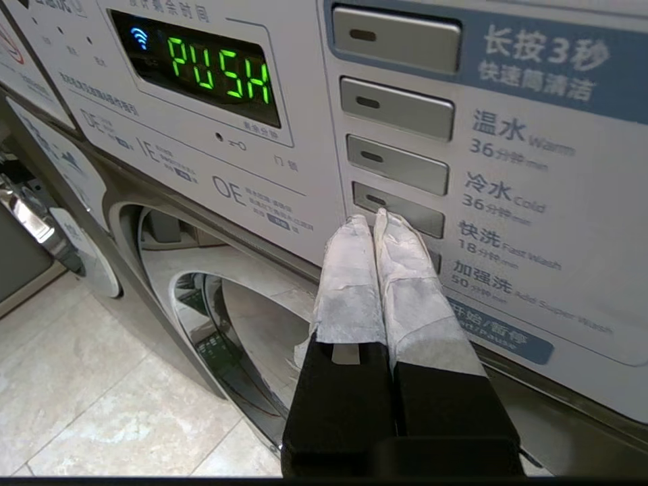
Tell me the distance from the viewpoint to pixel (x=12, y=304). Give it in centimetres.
137.0 cm
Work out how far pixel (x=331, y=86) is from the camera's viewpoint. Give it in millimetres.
109 mm
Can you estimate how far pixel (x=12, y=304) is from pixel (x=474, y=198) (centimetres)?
163.2 cm
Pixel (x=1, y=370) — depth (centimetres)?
124.4 cm
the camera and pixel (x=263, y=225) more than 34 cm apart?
No
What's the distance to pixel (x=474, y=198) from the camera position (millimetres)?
102 mm
